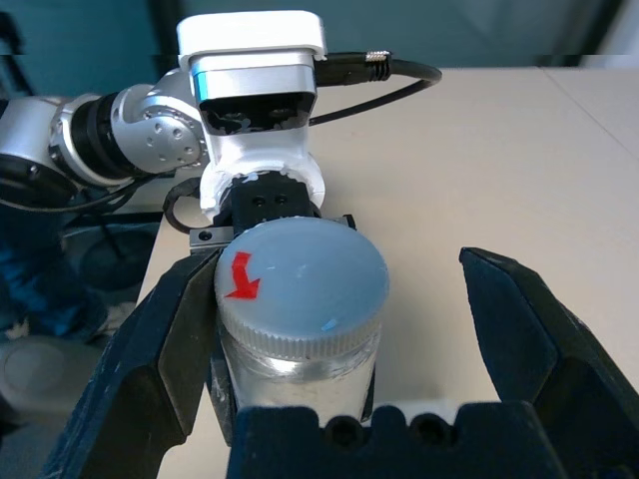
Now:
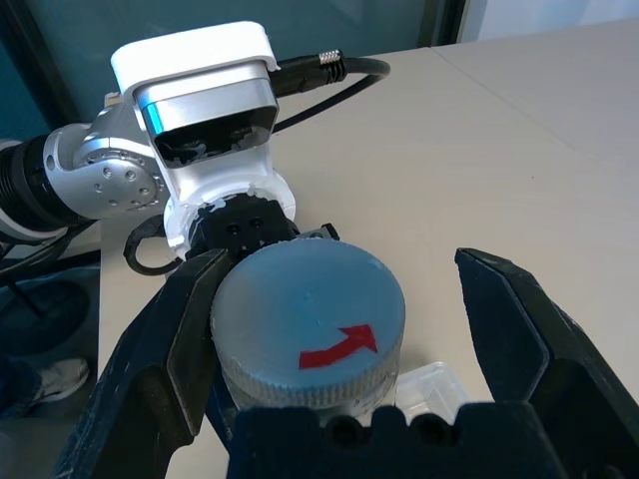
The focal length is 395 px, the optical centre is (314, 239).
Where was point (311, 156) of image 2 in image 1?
[380, 158]
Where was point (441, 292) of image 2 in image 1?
hidden
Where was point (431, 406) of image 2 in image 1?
hidden
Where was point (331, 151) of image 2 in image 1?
[403, 157]
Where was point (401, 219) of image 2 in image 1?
[455, 238]
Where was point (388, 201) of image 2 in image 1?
[446, 218]
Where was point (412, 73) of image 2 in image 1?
[513, 91]
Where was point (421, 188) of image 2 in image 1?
[486, 211]
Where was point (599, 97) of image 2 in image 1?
out of view
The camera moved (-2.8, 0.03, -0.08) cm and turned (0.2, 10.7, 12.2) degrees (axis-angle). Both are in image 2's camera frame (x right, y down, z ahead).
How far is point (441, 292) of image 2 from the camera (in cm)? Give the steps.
Same point in image 1: hidden, so can't triangulate
Depth by eye ≈ 33.1 cm
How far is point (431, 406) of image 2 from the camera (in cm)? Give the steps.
Same point in image 1: hidden, so can't triangulate
Depth by eye ≈ 26.0 cm
